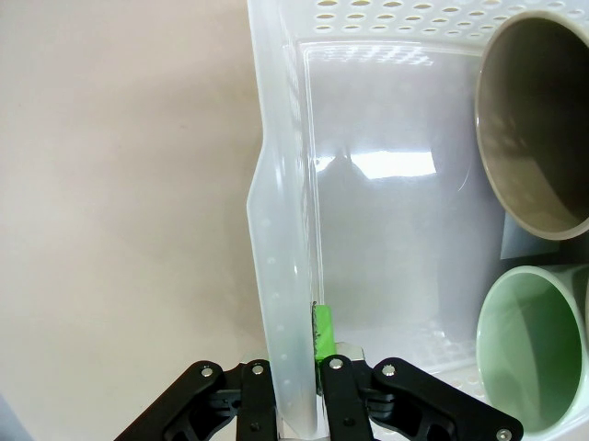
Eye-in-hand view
Need depth of pixel (404, 104) from the camera. (in centimetres) Answer in a sentence.

The distance from the camera to pixel (404, 104) is 15.4 centimeters.

How far away from the viewer does pixel (77, 334) sit, in centimetres? Answer in a sentence.

Pixel (77, 334) appears at a camera distance of 17.5 centimeters.

Looking at this photo, what's the depth of pixel (415, 161), in centimetres? Answer in a sentence.

In this image, the depth of pixel (415, 161) is roughly 16.1 centimeters.

What is the distance between pixel (415, 161) and pixel (77, 334), measured point to point, in centimetres? Answer in a sentence.

A string stretched from pixel (415, 161) to pixel (77, 334) would measure 22.4 centimeters.

